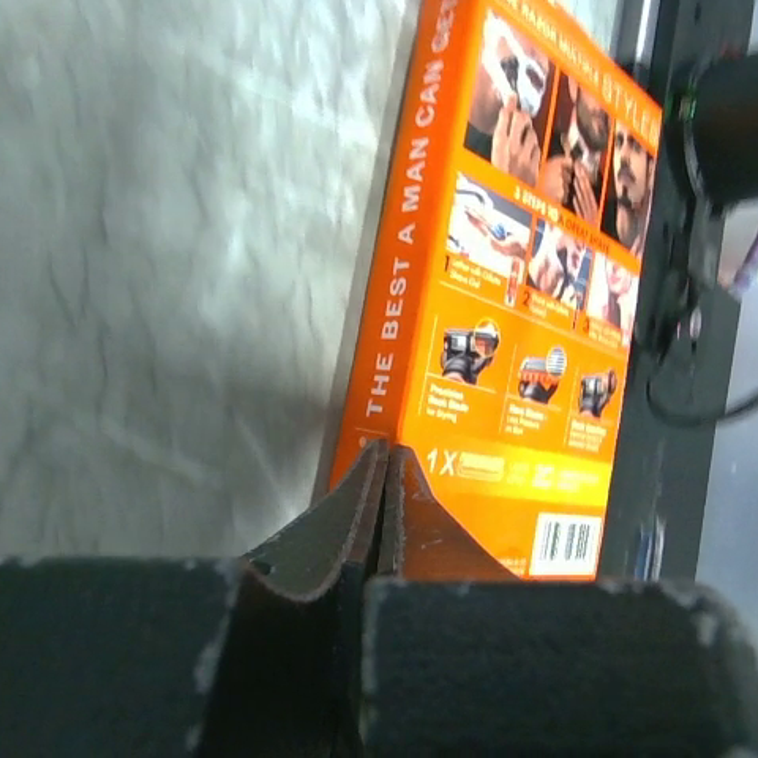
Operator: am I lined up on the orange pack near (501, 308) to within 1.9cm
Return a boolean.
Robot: false
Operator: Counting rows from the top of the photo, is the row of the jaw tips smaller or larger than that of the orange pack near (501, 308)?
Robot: larger
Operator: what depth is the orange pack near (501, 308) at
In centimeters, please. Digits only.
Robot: 17.3
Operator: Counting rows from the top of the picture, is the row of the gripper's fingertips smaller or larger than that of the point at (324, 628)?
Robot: smaller
